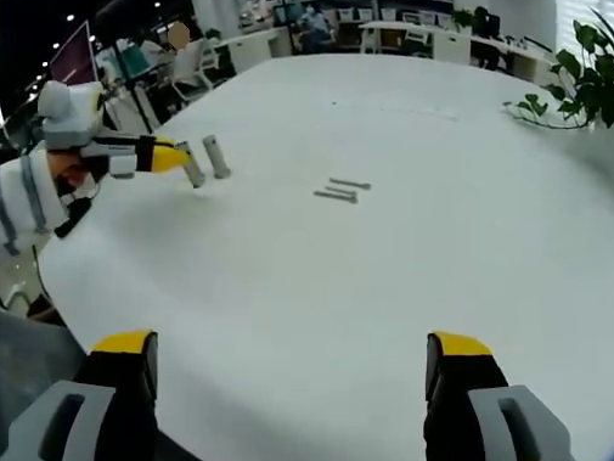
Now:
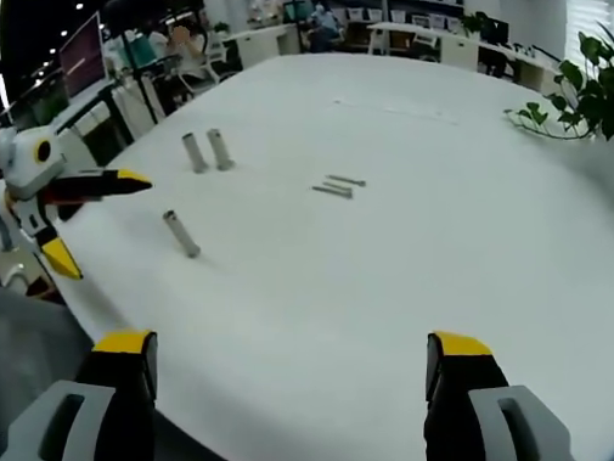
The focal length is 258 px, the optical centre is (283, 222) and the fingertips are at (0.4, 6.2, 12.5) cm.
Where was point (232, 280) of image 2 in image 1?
[236, 290]
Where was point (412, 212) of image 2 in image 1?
[419, 213]
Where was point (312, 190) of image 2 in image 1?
[315, 195]
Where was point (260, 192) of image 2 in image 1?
[261, 199]
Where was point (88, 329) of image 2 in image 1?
[86, 346]
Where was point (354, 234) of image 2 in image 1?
[360, 239]
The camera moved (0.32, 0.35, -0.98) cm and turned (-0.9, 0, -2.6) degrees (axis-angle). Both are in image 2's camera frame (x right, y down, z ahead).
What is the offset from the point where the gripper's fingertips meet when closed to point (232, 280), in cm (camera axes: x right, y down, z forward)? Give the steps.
In image 1: (236, 290)
Lens distortion: small
With the camera's turn undone = (236, 290) rotated by (0.9, 0, 2.6) degrees = (233, 283)
Disparity in y = 283 - 280 = 3 px, too small to triangulate
Depth: about 24.5 cm
Right of the camera: about -5.0 cm
Down from the camera: about 5.7 cm
Offset = (right, down, depth) - fingertips = (-5.0, 5.7, 24.5) - (0.4, 6.2, 12.5) = (-5.4, -0.5, 12.0) cm
If I closed now, would that point be between the fingertips? no
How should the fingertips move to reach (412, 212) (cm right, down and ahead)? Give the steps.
In image 1: (419, 213)
Lens distortion: too large to triangulate
Depth: about 26.4 cm
Right of the camera: about 14.4 cm
Down from the camera: about -1.2 cm
Offset = (right, down, depth) - fingertips = (14.4, -1.2, 26.4) - (0.4, 6.2, 12.5) = (14.0, -7.4, 13.9) cm
If I closed now, would that point be between the fingertips? no
